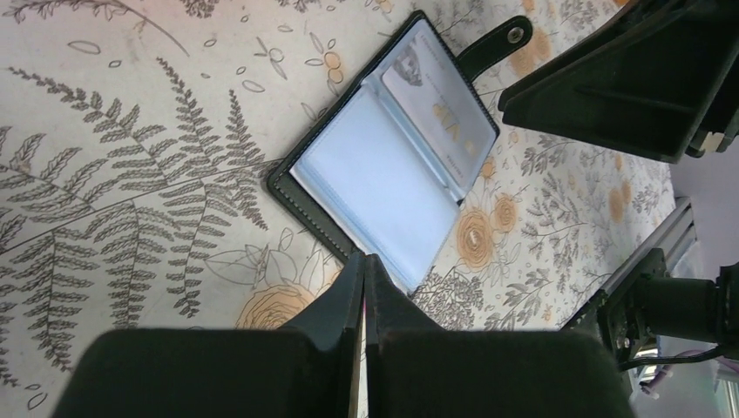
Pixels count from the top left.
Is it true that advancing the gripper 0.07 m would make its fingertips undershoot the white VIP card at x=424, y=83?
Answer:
Yes.
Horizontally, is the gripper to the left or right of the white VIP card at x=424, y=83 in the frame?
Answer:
Left.
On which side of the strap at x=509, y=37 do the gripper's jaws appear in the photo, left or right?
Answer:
Left.
